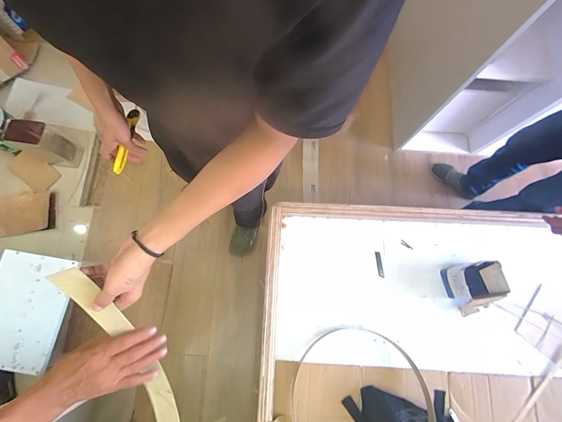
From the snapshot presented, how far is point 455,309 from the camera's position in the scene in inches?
33.17

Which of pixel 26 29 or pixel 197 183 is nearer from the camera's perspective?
pixel 197 183

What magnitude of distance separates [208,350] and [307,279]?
1.960 ft

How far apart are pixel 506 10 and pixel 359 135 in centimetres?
69.2

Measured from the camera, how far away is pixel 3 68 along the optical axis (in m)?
1.350

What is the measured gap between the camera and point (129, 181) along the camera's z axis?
4.389 feet

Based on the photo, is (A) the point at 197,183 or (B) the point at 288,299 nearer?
(A) the point at 197,183

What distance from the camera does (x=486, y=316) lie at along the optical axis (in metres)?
0.840

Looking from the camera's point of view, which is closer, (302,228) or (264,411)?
(264,411)

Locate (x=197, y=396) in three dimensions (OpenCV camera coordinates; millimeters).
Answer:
(-337, 752, 1100)

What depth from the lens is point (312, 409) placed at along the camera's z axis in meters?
0.769

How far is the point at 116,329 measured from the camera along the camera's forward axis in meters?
0.417

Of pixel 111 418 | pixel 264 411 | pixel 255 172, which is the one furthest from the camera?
pixel 111 418

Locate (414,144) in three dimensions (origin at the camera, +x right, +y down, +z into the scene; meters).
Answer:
(0.678, -0.341, 1.384)

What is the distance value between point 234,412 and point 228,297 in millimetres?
442

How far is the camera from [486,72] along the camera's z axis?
102.6 centimetres

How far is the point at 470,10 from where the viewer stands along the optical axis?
937 mm

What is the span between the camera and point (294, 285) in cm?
86.0

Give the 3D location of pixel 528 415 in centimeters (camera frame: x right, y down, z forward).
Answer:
(71.9, 59.3, 78.9)

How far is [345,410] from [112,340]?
2.229 ft

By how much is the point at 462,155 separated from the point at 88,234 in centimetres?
184.3

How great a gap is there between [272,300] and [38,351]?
87.5cm

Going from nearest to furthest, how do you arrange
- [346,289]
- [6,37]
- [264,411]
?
[264,411] < [346,289] < [6,37]
